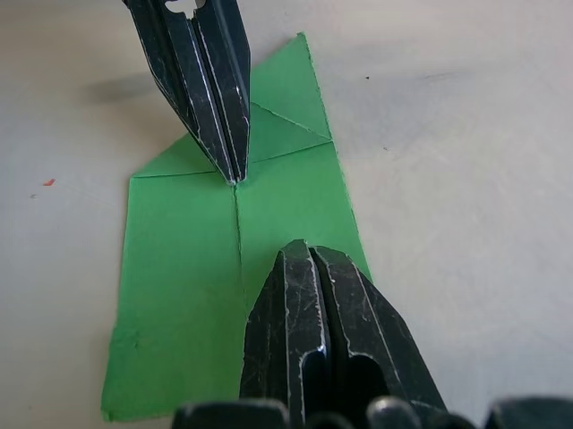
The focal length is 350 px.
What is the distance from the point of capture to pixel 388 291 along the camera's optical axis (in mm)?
100

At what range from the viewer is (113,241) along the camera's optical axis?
0.114 m

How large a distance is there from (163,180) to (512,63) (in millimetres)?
149

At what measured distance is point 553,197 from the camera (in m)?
0.112

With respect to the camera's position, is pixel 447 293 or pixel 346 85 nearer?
pixel 447 293

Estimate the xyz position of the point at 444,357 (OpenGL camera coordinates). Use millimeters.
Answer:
(41, -38, -91)

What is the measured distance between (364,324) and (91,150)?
12.1 centimetres

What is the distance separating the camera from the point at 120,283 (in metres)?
0.106

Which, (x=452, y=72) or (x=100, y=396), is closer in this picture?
(x=100, y=396)

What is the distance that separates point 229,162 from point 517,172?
9.7 cm

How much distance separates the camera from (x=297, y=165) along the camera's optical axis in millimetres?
124

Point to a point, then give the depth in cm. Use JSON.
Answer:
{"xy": [299, 41], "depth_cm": 15.4}

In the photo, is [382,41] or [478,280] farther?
[382,41]

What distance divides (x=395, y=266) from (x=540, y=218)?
0.165ft

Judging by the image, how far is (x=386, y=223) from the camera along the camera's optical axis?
0.111 m

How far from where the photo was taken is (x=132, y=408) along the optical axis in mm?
88

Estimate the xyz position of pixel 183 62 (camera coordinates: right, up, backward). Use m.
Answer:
(-0.032, 0.046, -0.107)

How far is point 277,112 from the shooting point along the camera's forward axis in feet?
0.445
